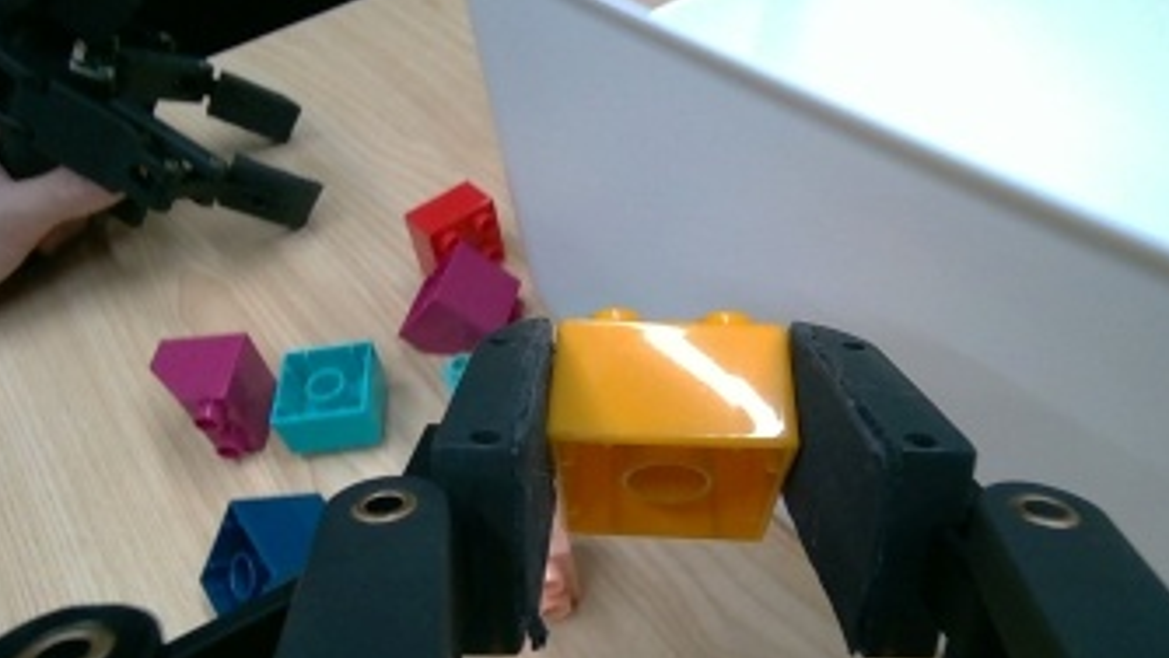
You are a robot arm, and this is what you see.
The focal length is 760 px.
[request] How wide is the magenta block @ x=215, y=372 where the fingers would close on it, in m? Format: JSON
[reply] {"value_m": 0.029}
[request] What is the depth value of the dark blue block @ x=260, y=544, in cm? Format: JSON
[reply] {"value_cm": 20.8}
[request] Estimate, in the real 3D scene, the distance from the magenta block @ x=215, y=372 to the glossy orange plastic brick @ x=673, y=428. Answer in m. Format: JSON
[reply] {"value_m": 0.209}
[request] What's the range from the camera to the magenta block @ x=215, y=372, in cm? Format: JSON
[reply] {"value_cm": 25.3}
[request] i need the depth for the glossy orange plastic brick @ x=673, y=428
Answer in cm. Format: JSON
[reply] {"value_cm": 9.7}
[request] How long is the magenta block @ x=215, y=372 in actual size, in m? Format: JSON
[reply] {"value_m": 0.041}
